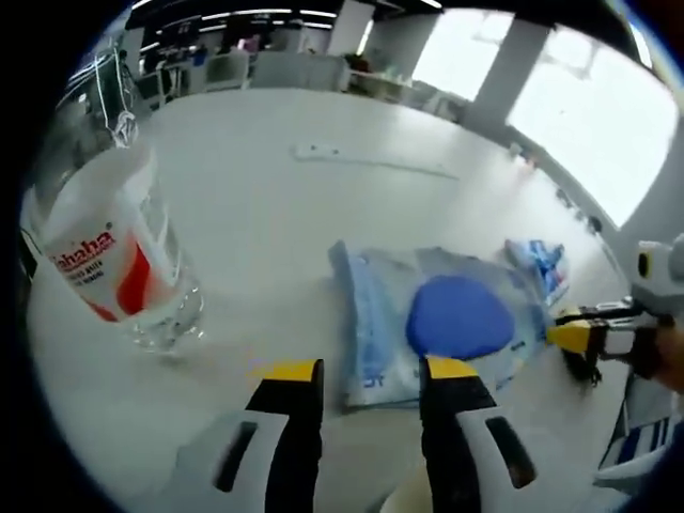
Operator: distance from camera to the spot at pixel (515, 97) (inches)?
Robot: ~64.8 inches
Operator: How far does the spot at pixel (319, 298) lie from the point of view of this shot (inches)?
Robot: ~6.1 inches
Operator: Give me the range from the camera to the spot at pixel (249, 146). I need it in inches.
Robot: ~10.4 inches
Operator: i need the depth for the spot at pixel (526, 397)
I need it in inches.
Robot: ~5.5 inches
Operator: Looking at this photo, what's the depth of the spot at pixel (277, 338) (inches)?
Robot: ~5.1 inches
